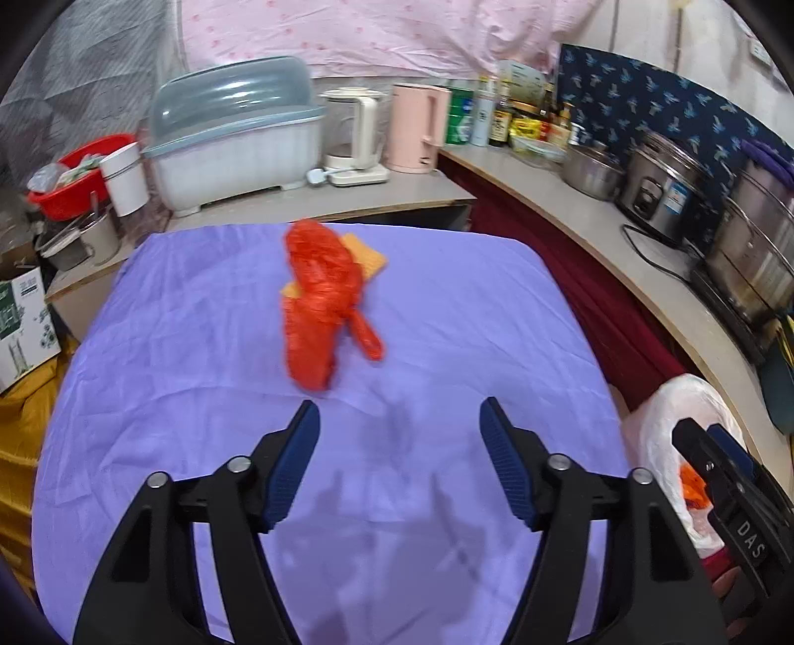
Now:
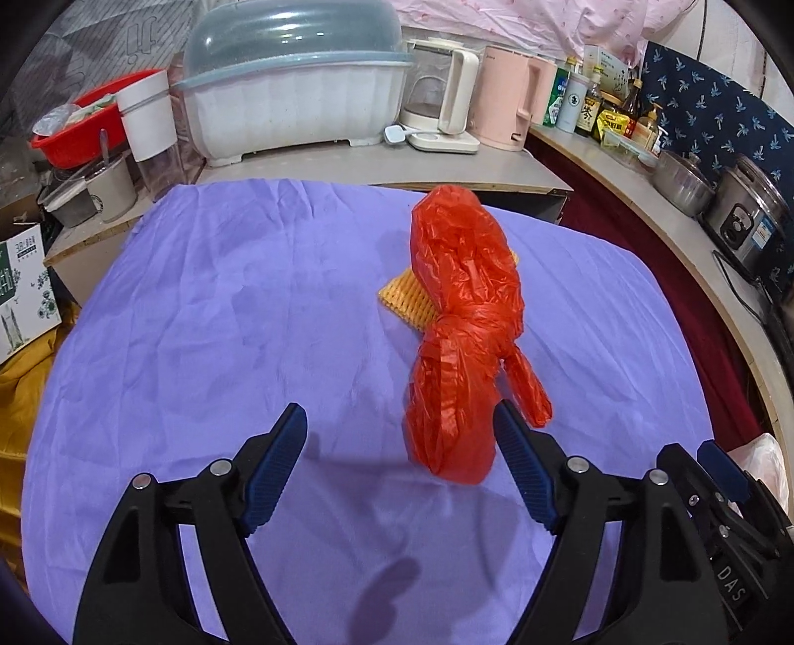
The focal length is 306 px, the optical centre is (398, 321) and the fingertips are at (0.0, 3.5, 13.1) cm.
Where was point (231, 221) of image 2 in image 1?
[192, 257]
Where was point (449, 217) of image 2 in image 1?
[299, 237]
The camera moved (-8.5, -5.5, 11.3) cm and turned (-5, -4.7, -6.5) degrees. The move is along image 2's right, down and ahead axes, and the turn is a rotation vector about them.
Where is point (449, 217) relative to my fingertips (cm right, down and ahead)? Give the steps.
Match in image 1: (299, 237)
Lens distortion: too large to triangulate
Estimated depth: about 15.4 cm
Right of the camera: about 2.7 cm
Down from the camera: about -5.5 cm
Offset = (right, down, depth) - fingertips = (2.7, -5.5, 15.4) - (0.0, 3.5, 13.1) = (2.7, -9.0, 2.3) cm
Between the fingers? no
